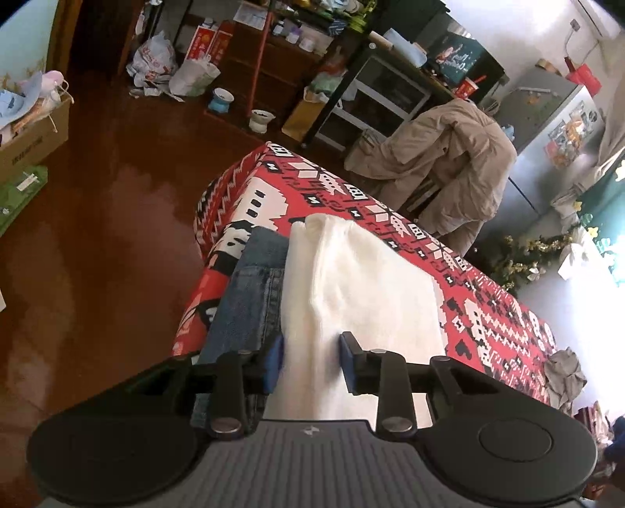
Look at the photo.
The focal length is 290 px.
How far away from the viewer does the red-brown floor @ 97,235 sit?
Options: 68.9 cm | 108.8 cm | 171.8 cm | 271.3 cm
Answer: 68.9 cm
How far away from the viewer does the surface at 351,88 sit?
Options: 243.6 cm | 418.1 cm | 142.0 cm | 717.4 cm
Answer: 142.0 cm
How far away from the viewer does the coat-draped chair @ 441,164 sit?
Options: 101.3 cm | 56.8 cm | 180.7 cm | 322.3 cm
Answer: 101.3 cm
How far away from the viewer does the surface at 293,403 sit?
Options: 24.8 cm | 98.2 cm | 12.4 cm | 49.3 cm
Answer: 12.4 cm
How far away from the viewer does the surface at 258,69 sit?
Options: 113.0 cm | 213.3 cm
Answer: 113.0 cm
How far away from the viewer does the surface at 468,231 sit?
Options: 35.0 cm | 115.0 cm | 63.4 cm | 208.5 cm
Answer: 115.0 cm
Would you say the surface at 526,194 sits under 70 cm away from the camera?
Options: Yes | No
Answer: No
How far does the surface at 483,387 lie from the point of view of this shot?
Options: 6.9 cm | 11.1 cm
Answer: 6.9 cm
